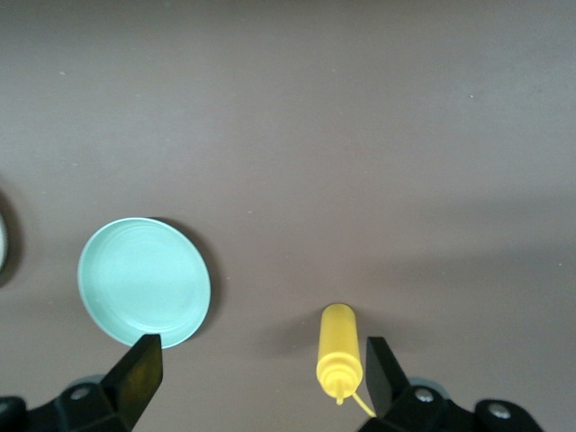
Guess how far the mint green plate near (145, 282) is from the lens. 51.6cm
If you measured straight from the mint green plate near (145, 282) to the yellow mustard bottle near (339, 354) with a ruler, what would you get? 31.3cm
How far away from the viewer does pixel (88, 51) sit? 47.5cm
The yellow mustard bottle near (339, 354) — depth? 36.0cm
